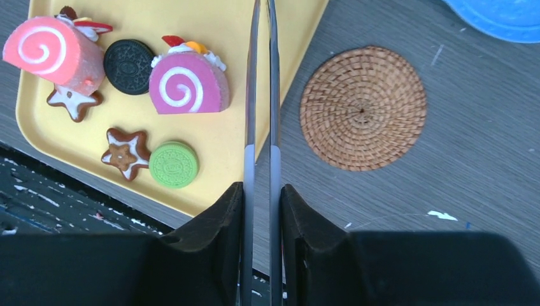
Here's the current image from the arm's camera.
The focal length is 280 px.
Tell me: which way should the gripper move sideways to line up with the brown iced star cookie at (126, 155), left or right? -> left
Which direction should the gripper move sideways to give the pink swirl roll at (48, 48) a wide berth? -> right
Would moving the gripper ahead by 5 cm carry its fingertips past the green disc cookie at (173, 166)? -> nope
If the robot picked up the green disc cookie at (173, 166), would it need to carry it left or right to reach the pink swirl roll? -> left
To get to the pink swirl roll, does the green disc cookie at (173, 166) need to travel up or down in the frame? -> up
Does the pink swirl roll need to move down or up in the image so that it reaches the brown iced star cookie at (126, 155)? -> down
